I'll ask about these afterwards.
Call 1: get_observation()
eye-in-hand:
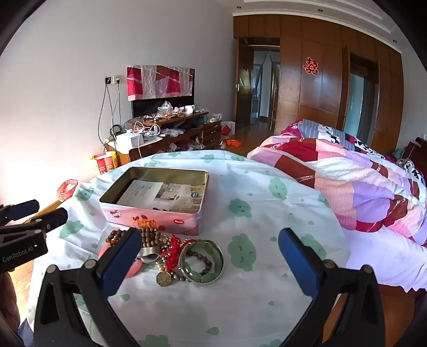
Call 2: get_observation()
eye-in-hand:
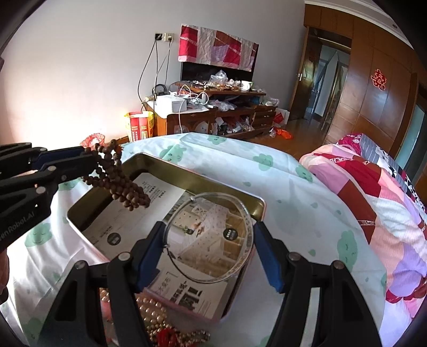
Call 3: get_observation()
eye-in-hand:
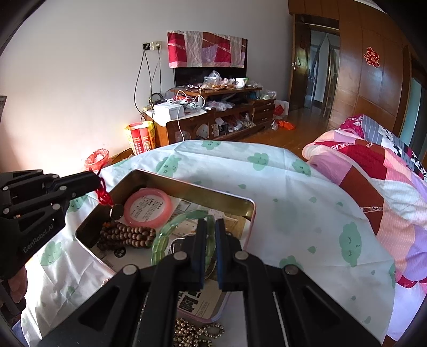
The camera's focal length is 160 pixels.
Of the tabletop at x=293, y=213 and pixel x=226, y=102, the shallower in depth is the tabletop at x=293, y=213.
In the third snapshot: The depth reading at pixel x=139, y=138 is 4.0ft.
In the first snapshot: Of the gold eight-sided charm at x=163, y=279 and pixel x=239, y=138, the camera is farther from pixel x=239, y=138.
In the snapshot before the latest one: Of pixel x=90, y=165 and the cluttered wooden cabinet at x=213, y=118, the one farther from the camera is the cluttered wooden cabinet at x=213, y=118.
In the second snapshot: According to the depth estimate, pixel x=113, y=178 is 0.5ft from the camera.
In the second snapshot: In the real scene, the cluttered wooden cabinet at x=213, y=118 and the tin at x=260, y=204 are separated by 4.1ft, point to point.
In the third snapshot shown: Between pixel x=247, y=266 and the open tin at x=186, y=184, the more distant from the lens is the open tin at x=186, y=184.
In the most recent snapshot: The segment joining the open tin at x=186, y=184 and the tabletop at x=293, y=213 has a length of 0.5ft.
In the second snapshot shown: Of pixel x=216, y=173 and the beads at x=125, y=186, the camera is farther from pixel x=216, y=173.
